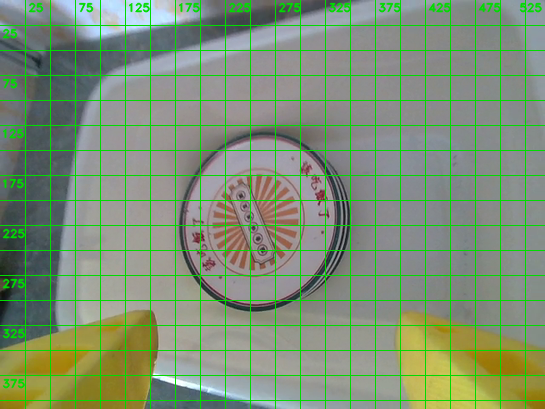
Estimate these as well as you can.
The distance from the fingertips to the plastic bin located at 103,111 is 26cm.
